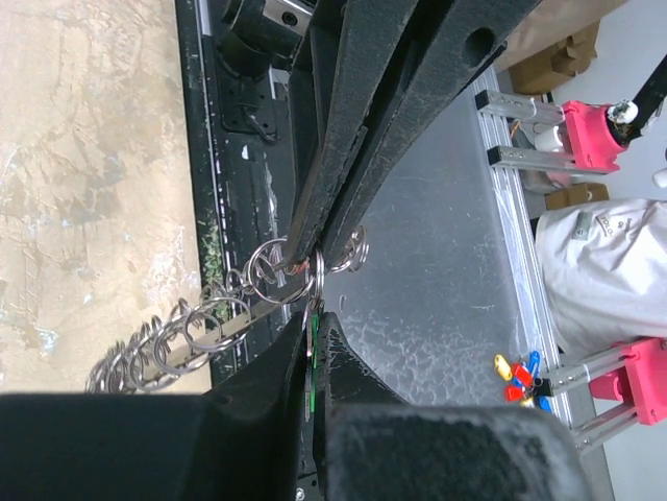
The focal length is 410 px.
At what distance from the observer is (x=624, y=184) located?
2.11m

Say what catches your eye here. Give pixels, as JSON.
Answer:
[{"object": "key", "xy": [311, 350]}]

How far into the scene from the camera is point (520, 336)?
2.327 ft

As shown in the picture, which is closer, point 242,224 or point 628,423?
point 242,224

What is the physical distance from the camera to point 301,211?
128 mm

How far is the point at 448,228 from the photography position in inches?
26.20

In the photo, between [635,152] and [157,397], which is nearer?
[157,397]

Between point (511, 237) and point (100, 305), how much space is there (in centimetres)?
66.5

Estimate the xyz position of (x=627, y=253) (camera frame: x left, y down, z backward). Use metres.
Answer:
(-0.655, -0.002, -0.908)

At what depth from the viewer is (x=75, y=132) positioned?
0.41 m

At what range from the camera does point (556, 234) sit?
39.44 inches

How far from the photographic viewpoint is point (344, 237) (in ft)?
0.42

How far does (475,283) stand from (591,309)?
18.66 inches

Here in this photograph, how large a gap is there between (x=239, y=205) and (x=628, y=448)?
242.7cm

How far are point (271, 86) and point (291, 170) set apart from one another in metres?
0.12

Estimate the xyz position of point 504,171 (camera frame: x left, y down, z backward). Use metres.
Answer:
(-0.322, -0.159, -0.783)

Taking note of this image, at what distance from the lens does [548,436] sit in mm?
31

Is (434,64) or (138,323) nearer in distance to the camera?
(434,64)
